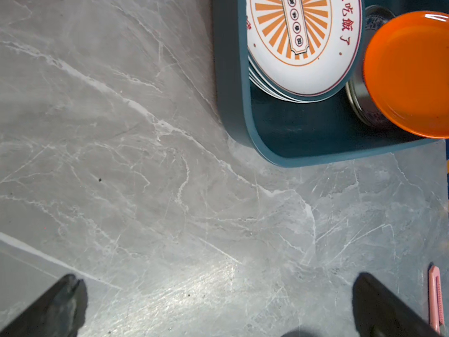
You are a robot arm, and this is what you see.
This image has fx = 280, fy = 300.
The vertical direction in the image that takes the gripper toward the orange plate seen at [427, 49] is up.
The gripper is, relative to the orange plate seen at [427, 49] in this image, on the left.
